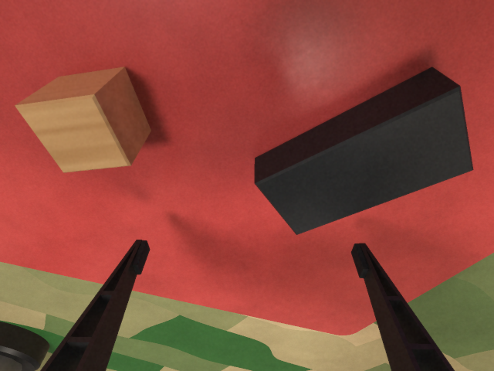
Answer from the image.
In this image, is the block at (369, 154) less than 3cm from the tips of the fingers? Nope
In this image, is the block at (88, 120) less than 20cm from the tips of the fingers? Yep
In this image, is the surface at (249, 276) less than 10cm from the tips of the fingers? Yep
In this image, is the surface at (275, 119) less than 10cm from the tips of the fingers? Yep
In this image, is the surface at (156, 45) less than 5cm from the tips of the fingers? Nope
